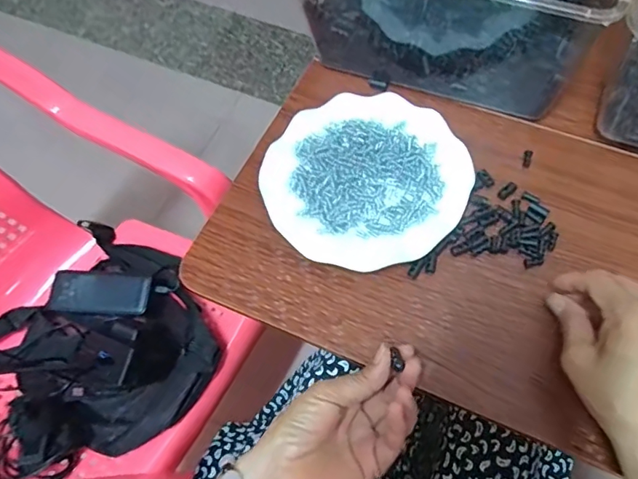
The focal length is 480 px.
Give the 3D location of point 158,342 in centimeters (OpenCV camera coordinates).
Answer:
(-20.7, 13.5, 65.7)

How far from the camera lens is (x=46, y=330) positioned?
676mm

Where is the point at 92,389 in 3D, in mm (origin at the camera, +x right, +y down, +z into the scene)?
(-264, 178, 603)

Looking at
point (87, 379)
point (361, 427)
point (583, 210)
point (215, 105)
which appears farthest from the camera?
point (215, 105)

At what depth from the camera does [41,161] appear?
3.555 feet

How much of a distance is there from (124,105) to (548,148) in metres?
0.969

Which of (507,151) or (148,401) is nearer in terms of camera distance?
(507,151)

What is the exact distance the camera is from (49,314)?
69.1 centimetres

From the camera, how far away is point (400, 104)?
1.555 ft

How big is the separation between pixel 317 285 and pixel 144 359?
0.338 metres

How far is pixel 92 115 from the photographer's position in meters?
0.605

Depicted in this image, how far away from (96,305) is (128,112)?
0.624m

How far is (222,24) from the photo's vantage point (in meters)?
1.302

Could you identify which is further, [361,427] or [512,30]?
[512,30]

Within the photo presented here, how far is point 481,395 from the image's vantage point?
1.228 ft

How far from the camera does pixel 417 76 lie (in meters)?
0.488

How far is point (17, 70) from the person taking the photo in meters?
0.548

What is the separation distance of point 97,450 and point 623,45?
0.731 m

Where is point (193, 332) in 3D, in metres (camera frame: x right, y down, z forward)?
(-0.159, 0.119, 0.640)

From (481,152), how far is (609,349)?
229 mm

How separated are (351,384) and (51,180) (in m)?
1.018

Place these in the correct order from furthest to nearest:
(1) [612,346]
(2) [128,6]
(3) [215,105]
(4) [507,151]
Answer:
(2) [128,6] > (3) [215,105] > (4) [507,151] > (1) [612,346]
